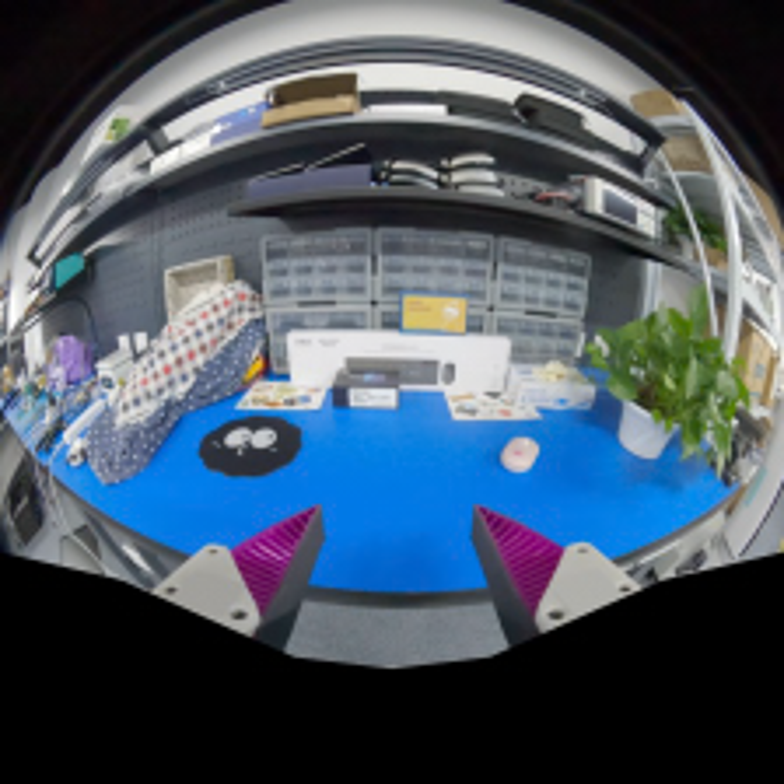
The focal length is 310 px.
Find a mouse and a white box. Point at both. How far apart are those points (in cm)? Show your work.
Mouse: at (519, 456), depth ≈ 46.5 cm
White box: at (425, 362), depth ≈ 72.0 cm
Offset across the image ≈ 21.9 cm
Depth offset = 72.0 − 46.5 = 25.5 cm
Straight-line distance = √(offset across the image² + depth offset²) = √(21.9² + 25.5²) = 33.6 cm
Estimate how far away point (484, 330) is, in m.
0.749
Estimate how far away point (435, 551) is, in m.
0.343
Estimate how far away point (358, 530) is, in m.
0.373
